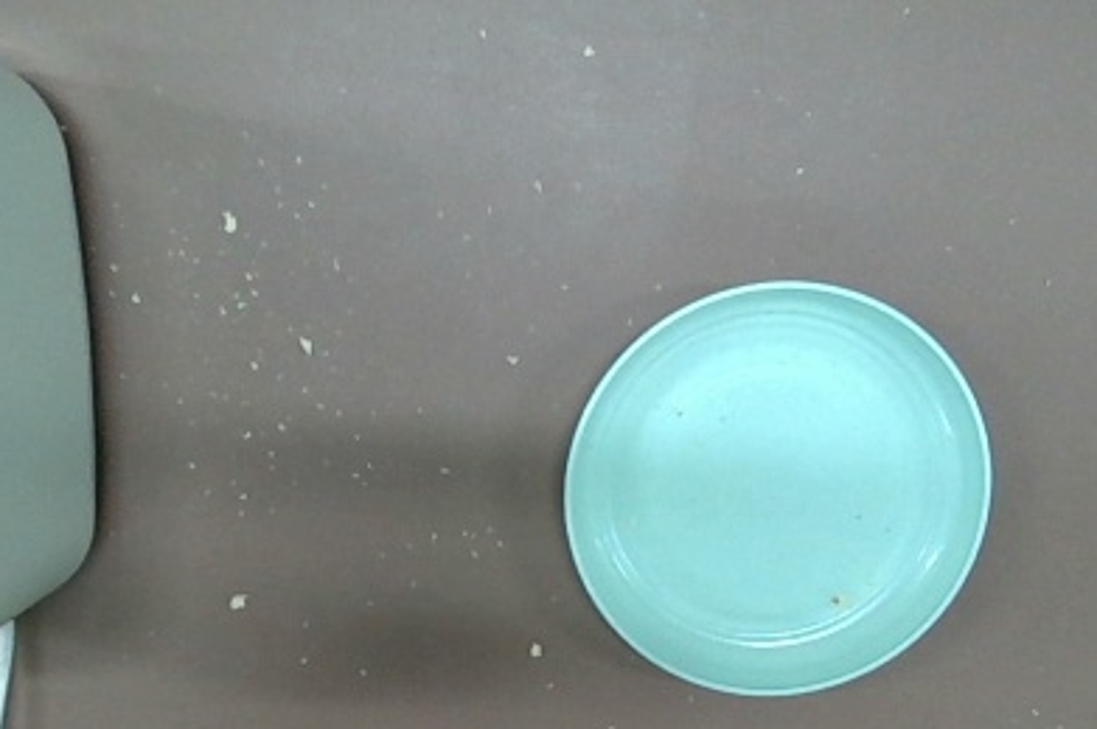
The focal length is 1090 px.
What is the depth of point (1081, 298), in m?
0.505
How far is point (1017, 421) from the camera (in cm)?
52.0
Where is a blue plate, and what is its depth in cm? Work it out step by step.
Position in the image: (781, 458)
Edges: (565, 489), (988, 489)
Size in the image = 988 − 565 = 423 px
Real size ≈ 19.9 cm
Depth = focal length × real size ÷ size in the image = 1090 × 19.9 ÷ 423 = 51.3 cm
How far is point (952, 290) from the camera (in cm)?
50.5
